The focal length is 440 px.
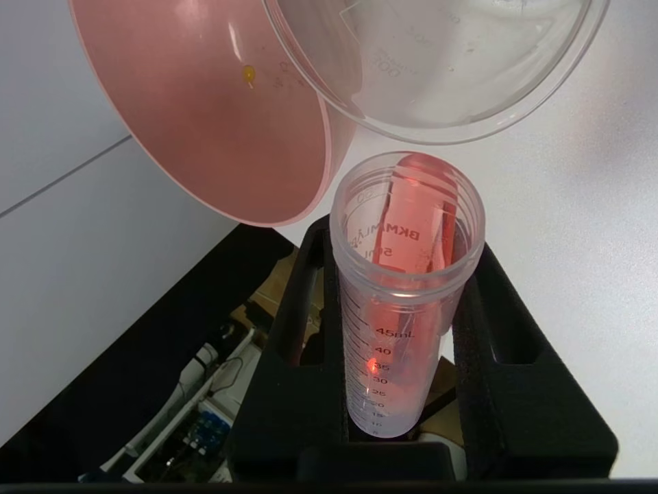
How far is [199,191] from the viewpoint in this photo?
26.3 cm

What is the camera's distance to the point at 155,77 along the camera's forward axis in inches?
10.01

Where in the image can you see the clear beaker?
(443, 82)

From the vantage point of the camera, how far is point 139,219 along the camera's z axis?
0.52 m

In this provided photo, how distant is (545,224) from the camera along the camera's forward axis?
9.17 inches

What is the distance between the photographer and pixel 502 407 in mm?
68

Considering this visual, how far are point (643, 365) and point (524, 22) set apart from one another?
215 millimetres

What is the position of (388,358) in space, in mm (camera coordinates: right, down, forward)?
(16, 29, 114)

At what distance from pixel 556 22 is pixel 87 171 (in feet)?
1.23

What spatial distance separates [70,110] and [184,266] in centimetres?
41.4

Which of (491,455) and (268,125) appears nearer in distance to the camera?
(491,455)

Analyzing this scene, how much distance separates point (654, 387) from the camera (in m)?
0.26

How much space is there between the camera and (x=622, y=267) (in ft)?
0.73

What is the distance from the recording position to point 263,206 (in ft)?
0.81

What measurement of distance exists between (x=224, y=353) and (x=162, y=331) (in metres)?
1.88

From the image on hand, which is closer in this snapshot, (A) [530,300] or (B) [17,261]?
(A) [530,300]

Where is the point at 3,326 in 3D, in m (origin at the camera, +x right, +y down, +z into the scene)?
(-0.300, 0.074, 0.424)

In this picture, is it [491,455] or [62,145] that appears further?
[62,145]
